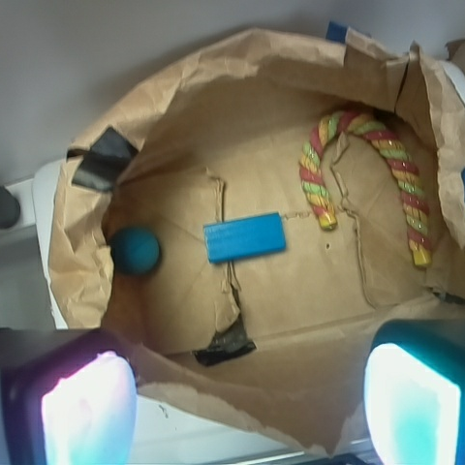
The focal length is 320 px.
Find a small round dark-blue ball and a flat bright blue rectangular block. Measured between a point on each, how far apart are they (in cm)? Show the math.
Small round dark-blue ball: pixel (136, 250), depth ≈ 25.4 cm
Flat bright blue rectangular block: pixel (244, 238), depth ≈ 25.5 cm
Gap in the image plane ≈ 8.7 cm
Depth gap = 25.5 - 25.4 = 0.1 cm
Straight-line distance = √(gap in the image plane² + depth gap²) = √(8.7² + 0.1²) = 8.7 cm
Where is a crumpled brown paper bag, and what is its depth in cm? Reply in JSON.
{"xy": [264, 68], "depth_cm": 20.9}
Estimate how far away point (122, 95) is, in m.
0.23
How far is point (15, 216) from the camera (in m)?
0.31
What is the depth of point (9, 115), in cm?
22.3
